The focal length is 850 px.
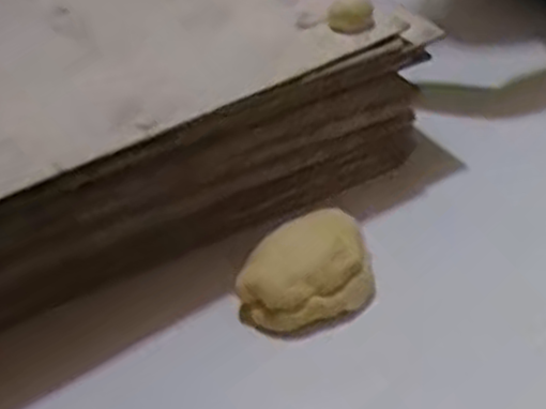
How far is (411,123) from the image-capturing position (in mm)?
995

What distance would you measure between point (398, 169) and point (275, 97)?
0.22 meters

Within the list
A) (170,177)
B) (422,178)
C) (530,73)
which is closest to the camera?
(170,177)

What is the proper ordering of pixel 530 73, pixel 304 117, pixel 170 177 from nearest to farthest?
1. pixel 170 177
2. pixel 304 117
3. pixel 530 73

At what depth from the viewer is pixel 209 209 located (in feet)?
2.91

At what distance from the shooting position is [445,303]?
1.08 meters

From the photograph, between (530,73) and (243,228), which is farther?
(530,73)

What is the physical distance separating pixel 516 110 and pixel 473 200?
13.7cm

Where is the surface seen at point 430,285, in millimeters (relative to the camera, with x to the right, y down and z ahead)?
(201, 103, 1074)

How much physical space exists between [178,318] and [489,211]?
420mm

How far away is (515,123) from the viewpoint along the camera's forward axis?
1.06 metres

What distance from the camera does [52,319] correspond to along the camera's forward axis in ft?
2.79

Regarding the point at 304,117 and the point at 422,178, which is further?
the point at 422,178

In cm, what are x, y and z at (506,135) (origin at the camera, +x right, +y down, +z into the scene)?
(29.7, -8.7, 105.1)

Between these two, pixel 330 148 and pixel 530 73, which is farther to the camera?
pixel 530 73

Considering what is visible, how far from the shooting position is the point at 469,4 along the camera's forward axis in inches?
65.13

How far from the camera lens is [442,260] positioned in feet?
3.52

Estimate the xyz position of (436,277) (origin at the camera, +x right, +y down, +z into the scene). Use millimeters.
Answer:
(208, 94, 1075)

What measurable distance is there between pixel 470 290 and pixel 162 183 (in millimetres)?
463

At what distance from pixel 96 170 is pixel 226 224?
0.629 feet

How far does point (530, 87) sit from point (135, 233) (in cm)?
61.3

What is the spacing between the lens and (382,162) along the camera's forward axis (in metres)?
1.00

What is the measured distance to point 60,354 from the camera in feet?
2.87
